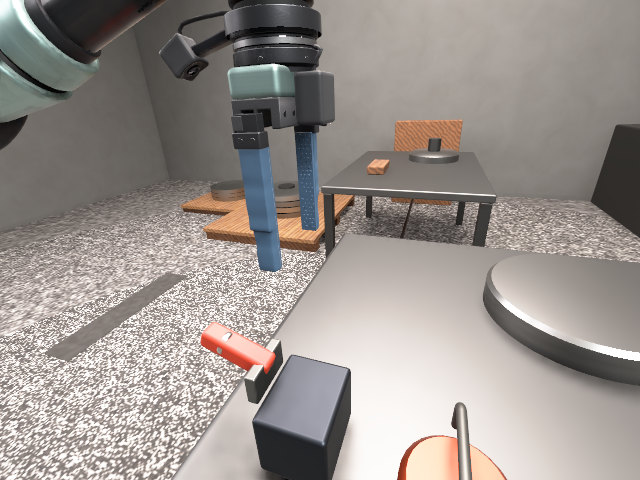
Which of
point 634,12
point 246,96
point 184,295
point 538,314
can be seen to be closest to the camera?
point 246,96

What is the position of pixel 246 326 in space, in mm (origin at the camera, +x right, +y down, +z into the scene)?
(-438, 515, 1850)

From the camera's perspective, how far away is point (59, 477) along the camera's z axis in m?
1.131

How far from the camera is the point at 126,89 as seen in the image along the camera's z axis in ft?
15.459

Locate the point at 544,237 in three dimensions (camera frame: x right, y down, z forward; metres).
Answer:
(2.018, -0.022, 2.793)

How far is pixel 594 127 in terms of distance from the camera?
335.4 cm

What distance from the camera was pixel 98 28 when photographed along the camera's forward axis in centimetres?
21.8

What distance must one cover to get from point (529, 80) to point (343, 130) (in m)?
2.160

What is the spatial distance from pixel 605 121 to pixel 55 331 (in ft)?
16.993

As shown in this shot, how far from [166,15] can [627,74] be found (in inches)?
222.95

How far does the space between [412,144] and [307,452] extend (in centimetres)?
363.3

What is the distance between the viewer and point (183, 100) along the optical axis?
16.120 ft

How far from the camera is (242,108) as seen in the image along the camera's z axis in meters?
0.217

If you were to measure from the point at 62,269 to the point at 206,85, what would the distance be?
333.4 cm

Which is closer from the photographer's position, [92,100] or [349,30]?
[349,30]

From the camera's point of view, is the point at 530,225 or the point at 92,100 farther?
the point at 92,100

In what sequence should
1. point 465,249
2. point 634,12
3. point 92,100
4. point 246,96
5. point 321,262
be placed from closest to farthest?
point 246,96 < point 465,249 < point 321,262 < point 634,12 < point 92,100

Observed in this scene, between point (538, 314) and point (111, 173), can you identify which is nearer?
point (538, 314)

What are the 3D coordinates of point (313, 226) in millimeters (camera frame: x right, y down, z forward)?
(-7, -14, 329)

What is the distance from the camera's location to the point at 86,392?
1.466 m

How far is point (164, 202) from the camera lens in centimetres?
430.0

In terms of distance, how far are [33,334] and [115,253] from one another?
3.603 ft

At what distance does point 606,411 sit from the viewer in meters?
0.435
